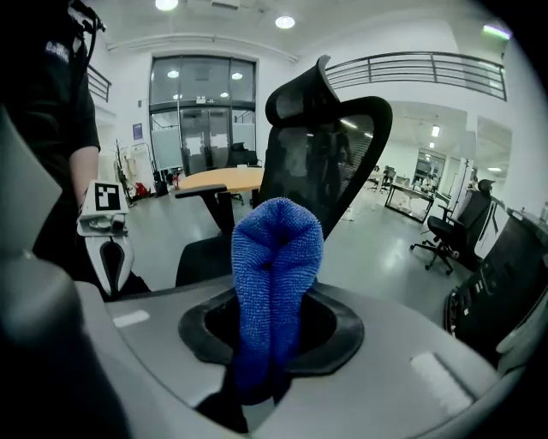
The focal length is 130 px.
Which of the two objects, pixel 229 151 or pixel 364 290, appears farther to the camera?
pixel 229 151

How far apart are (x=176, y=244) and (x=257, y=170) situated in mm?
1342

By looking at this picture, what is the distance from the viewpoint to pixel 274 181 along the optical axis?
1.591 ft

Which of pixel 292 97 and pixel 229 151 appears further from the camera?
pixel 229 151

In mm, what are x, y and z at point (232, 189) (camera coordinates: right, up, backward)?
(-263, 145, -778)

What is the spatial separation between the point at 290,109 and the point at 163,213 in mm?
2795

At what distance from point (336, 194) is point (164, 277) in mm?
1509

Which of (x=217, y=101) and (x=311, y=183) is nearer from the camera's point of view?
(x=311, y=183)

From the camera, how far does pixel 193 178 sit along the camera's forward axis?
3.502ft

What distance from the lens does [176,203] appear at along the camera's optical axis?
244.5cm

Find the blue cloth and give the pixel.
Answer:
(276, 274)

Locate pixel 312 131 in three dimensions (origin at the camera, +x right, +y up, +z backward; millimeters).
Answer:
(110, 237, -331)

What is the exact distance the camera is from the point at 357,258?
1237mm

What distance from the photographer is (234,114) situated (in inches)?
145.90

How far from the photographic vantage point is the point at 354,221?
1.919m

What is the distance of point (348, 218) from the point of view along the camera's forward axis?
6.572 ft

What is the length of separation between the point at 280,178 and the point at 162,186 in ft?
13.144

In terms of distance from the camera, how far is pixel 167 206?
2326 mm
